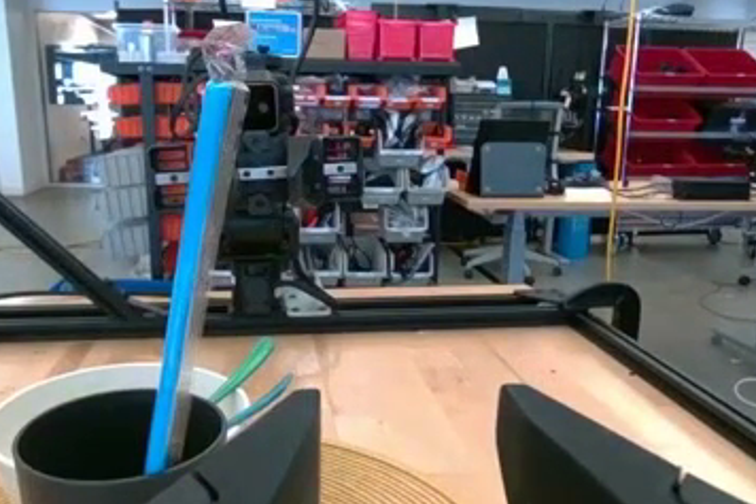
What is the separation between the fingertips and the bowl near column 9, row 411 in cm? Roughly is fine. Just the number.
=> 37
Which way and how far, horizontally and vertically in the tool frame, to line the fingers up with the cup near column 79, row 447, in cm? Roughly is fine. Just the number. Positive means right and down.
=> -12, 10
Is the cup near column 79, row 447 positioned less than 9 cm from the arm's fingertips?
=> No.
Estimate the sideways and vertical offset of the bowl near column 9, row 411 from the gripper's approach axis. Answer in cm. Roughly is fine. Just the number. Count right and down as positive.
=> -21, 15
